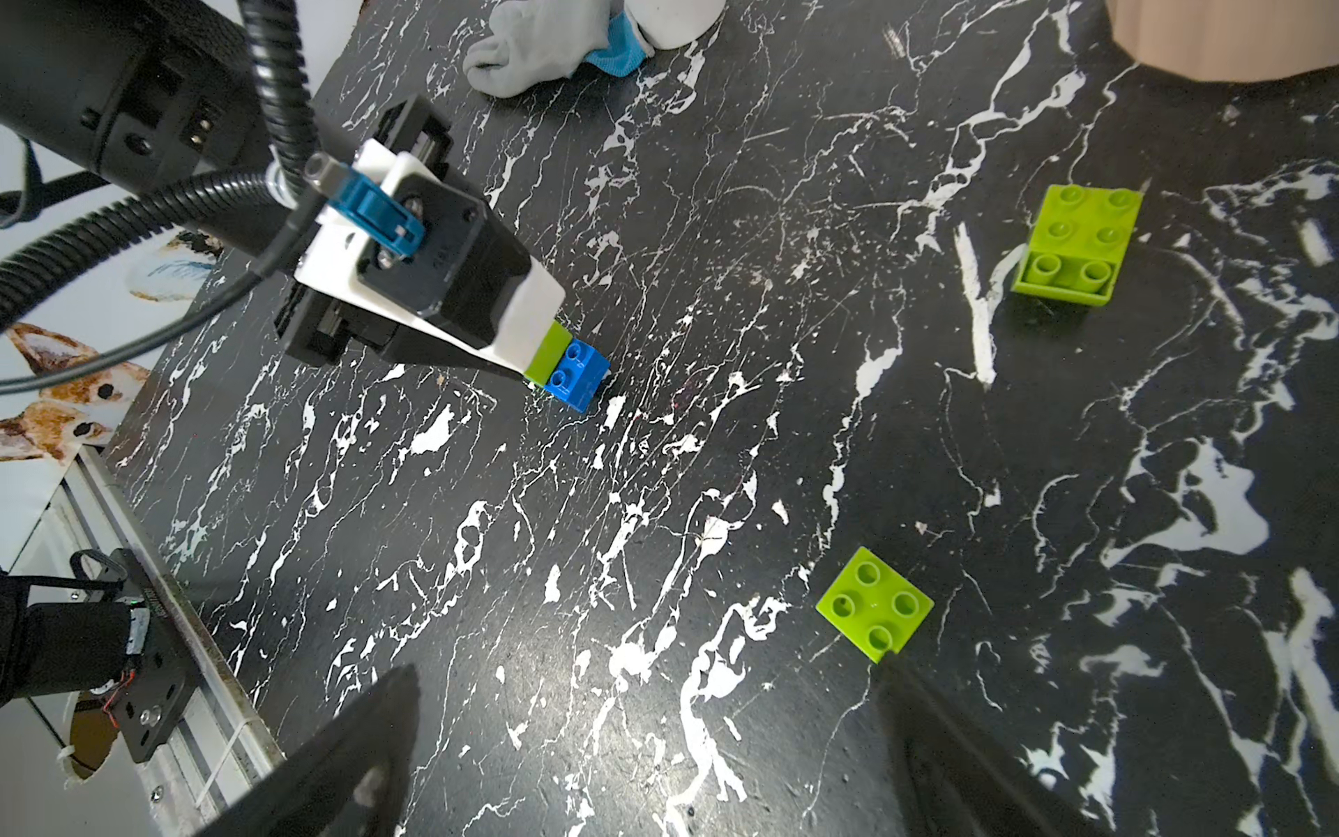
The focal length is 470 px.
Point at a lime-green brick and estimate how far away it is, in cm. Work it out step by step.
Location: (872, 602)
Edge pixels: (848, 639), (899, 575)
Apparent size = sqrt((899 - 848)^2 + (639 - 575)^2) = 82 px
Physical size: about 3.1 cm
Depth = focal length * physical size / apparent size = 470 * 3.1 / 82 = 17.8 cm
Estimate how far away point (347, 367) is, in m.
0.405
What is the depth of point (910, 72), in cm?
27.2
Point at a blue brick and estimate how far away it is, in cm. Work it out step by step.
Location: (574, 381)
Edge pixels: (562, 401), (593, 350)
Apparent size = sqrt((593 - 562)^2 + (401 - 350)^2) = 60 px
Physical size: about 3.2 cm
Depth = focal length * physical size / apparent size = 470 * 3.2 / 60 = 25.1 cm
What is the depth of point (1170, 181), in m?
0.206
